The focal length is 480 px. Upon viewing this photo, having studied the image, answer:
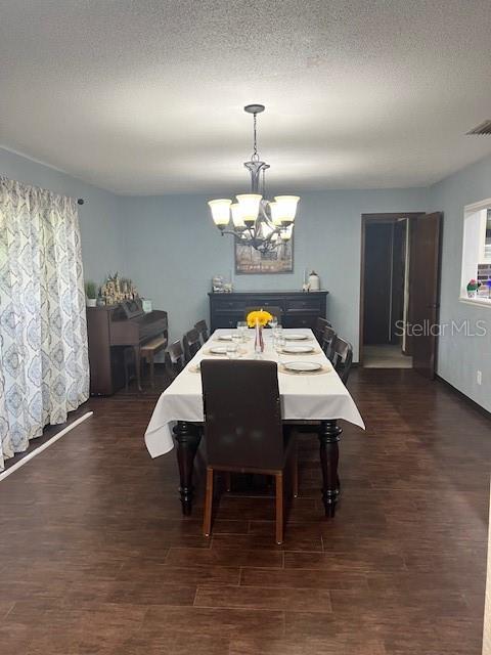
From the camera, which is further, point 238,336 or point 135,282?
point 135,282

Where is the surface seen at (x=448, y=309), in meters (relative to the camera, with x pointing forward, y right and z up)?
(5.47, 2.32, 0.20)

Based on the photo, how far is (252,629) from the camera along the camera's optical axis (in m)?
1.92

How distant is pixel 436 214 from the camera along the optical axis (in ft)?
18.5

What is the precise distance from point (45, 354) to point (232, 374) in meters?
2.59

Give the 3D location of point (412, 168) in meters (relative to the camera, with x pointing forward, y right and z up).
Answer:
(4.91, 1.71, 1.63)

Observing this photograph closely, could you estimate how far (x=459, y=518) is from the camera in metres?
2.71

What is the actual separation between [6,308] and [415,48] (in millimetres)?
3235

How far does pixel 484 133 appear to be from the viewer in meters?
3.52

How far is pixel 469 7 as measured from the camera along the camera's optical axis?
1787 millimetres

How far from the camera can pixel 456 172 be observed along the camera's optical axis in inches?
203

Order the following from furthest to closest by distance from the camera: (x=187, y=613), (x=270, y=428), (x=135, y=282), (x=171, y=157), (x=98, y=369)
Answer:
(x=135, y=282) → (x=98, y=369) → (x=171, y=157) → (x=270, y=428) → (x=187, y=613)

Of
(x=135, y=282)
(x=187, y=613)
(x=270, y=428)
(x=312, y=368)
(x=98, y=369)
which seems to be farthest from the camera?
(x=135, y=282)

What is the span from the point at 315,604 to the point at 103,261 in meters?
4.92

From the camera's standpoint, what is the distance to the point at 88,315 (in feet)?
17.4

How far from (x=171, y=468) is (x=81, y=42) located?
2.65m

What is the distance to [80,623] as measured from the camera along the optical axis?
197 centimetres

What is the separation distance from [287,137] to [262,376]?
2107 mm

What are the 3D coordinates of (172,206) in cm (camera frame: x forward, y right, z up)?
(666, -102, 168)

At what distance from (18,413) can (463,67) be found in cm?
380

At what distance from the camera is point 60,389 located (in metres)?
4.54

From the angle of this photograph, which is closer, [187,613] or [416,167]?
[187,613]
